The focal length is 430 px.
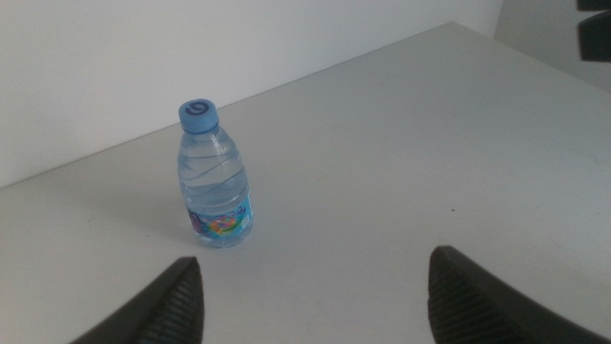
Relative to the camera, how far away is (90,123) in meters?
0.562

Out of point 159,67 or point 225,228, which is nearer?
point 225,228

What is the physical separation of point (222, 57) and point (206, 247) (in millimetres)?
281

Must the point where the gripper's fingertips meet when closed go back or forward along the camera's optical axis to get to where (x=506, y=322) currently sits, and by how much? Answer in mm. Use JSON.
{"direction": "back", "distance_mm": 40}

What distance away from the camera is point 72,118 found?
545mm

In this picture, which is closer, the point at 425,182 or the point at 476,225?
the point at 476,225

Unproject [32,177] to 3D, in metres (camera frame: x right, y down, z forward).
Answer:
(-0.359, 0.004, 0.562)

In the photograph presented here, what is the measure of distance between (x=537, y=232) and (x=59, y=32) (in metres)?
0.562

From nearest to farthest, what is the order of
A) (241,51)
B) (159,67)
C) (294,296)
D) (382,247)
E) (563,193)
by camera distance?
(294,296)
(382,247)
(563,193)
(159,67)
(241,51)

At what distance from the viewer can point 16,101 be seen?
497 mm

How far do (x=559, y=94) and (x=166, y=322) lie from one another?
2.335 feet

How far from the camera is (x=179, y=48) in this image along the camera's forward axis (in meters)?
0.563

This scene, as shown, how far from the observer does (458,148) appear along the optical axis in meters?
0.570

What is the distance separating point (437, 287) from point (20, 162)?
0.587 meters

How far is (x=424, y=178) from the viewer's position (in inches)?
20.96

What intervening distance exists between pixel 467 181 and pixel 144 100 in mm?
431

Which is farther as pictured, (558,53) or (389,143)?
(558,53)

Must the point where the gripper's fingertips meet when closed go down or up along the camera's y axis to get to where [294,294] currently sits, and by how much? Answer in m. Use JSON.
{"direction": "down", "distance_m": 0.089}

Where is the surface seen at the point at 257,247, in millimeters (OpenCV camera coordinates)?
(-57, 78, 464)

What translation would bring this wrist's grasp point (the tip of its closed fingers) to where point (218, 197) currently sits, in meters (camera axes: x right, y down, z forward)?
(-0.091, -0.006, 0.291)

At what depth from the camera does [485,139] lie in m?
0.582

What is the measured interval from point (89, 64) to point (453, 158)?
1.517 feet

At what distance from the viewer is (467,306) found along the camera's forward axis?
9.4cm

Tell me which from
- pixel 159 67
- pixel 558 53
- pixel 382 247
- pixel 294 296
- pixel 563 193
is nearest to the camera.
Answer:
pixel 294 296

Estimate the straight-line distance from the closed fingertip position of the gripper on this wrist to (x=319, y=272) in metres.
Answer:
0.326

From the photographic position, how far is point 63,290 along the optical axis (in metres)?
0.433

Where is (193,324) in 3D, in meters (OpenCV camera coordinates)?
(-0.029, 0.037, 0.106)
